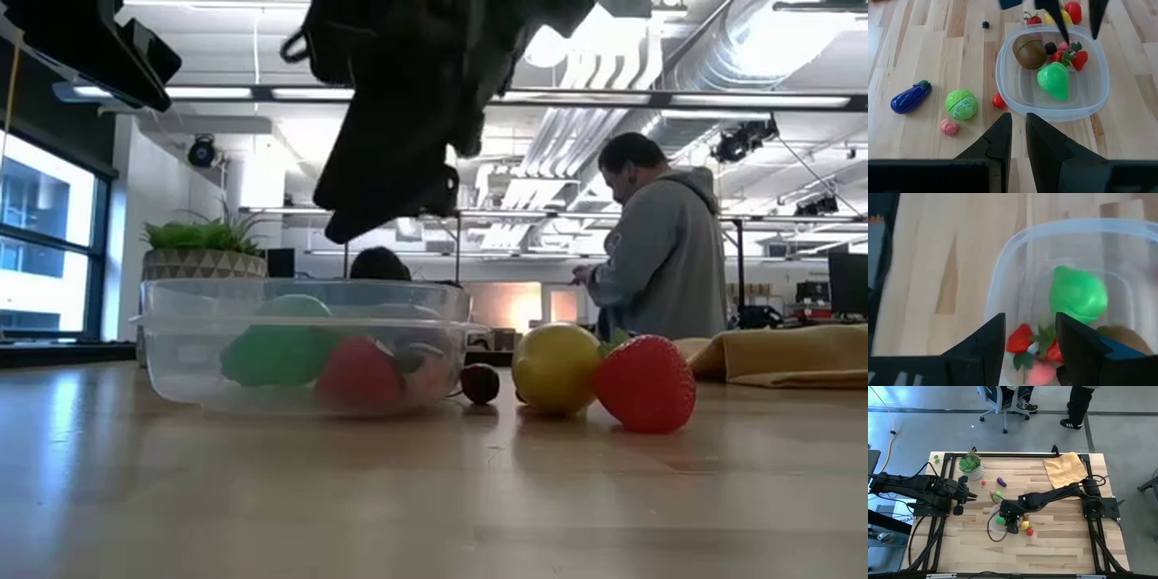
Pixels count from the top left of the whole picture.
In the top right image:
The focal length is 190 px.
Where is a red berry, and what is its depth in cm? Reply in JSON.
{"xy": [999, 101], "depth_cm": 31.4}
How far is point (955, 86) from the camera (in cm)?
34.4
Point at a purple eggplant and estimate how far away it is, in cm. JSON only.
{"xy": [910, 97], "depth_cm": 31.4}
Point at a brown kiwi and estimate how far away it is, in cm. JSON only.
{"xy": [1028, 51], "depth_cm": 32.4}
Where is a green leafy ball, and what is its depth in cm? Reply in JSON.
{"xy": [961, 104], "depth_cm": 29.2}
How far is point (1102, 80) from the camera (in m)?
0.33
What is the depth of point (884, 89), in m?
0.35
